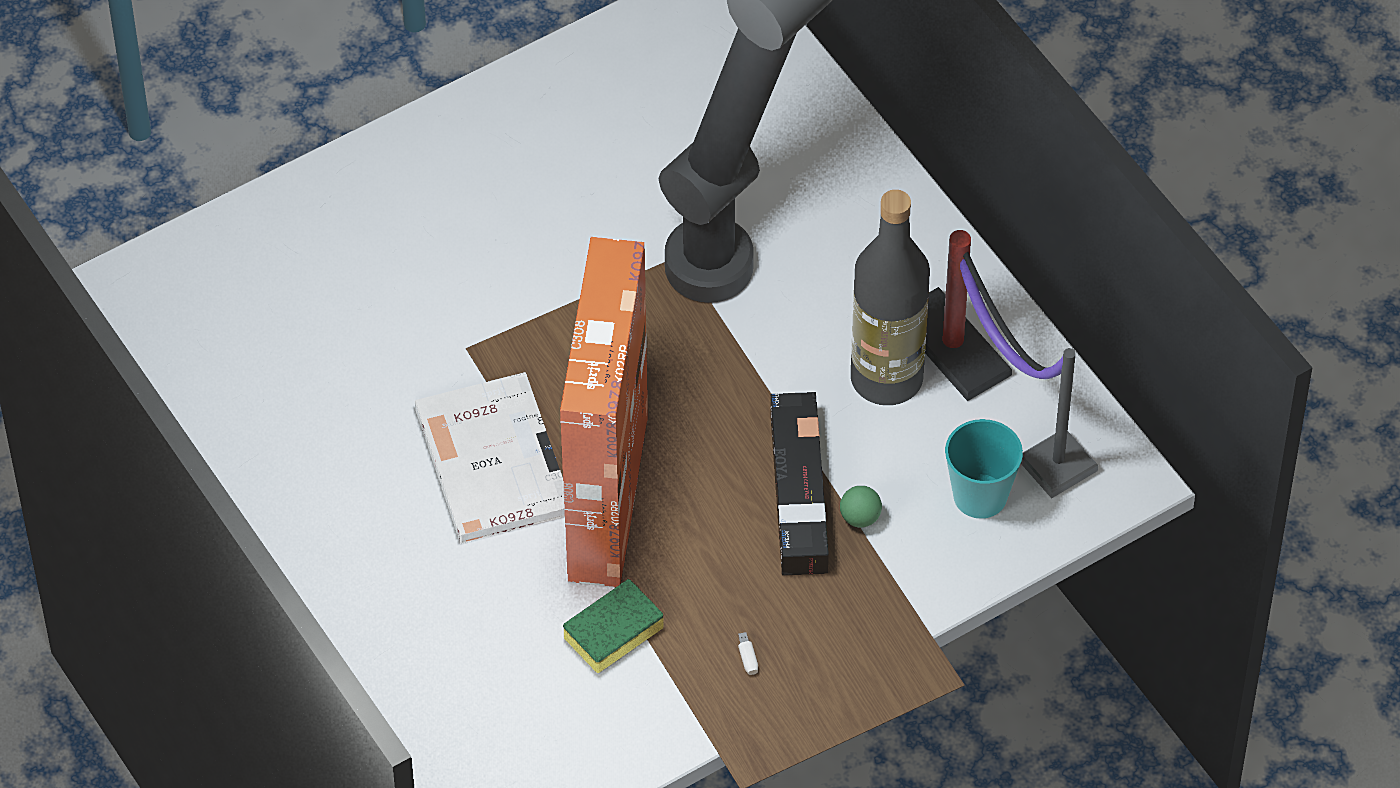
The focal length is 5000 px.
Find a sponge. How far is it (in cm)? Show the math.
Position in the image: (613, 625)
Edge pixels: (576, 651), (650, 600)
Span in pixels = sqrt((650 - 576)**2 + (651 - 600)**2) = 90 px
True span ~ 9.3 cm
Distance = focal length * true span / span in pixels = 5000 * 9.3 / 90 = 516.7 cm
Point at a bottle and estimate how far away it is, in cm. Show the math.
Position in the image: (890, 309)
Edge pixels: (853, 295), (927, 299)
Span in pixels = sqrt((927 - 853)**2 + (299 - 295)**2) = 74 px
True span ~ 7.5 cm
Distance = focal length * true span / span in pixels = 5000 * 7.5 / 74 = 506.8 cm
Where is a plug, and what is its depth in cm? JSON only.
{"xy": [747, 654], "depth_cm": 498.4}
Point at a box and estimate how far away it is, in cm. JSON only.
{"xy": [604, 411], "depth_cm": 479.2}
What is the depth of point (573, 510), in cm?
493.6
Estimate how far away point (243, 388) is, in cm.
518.4
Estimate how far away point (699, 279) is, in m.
5.218
